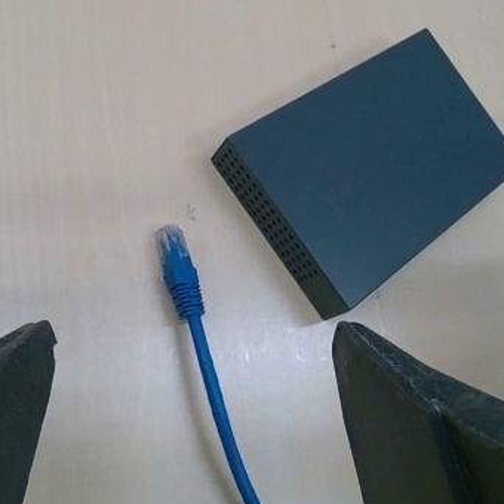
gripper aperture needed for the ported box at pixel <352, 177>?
About 9.7 centimetres, judging by the image.

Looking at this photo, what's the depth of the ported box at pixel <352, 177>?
Estimated at 28.7 centimetres.

